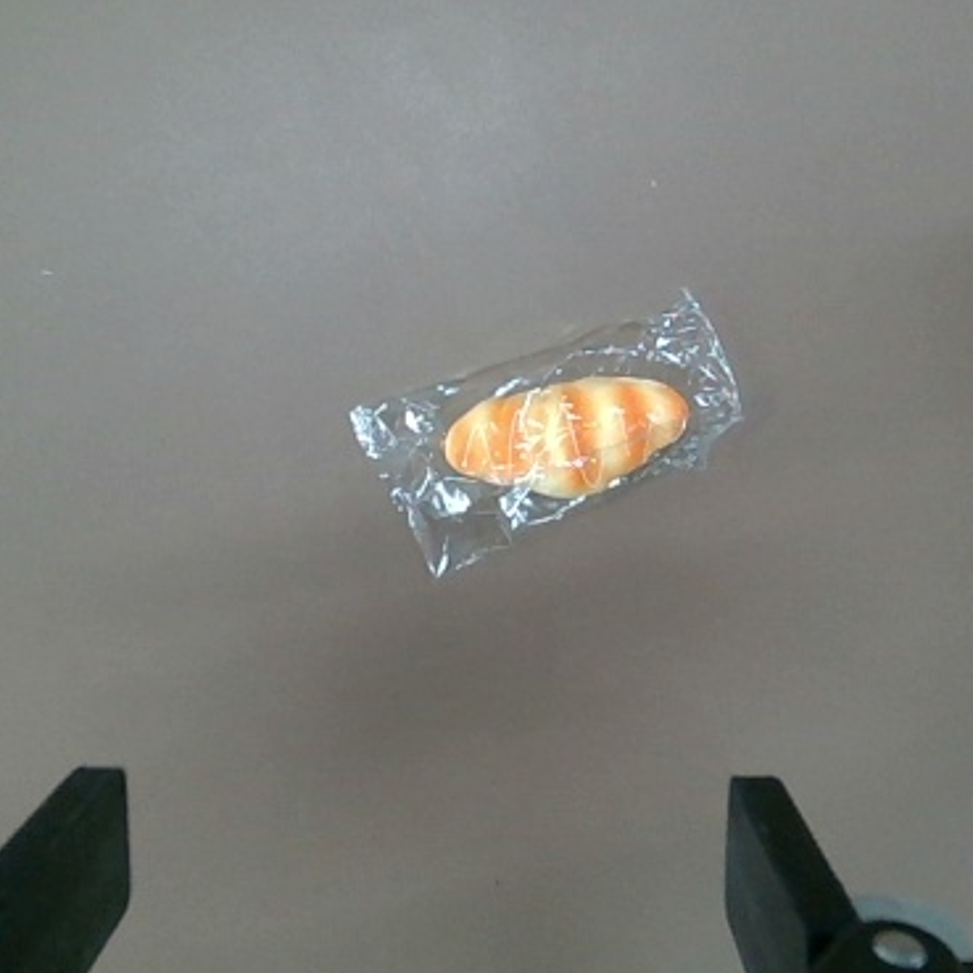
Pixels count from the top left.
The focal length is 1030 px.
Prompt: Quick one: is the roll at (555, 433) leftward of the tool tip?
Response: No.

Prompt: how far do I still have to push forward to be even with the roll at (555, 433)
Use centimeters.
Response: 38.3 cm.

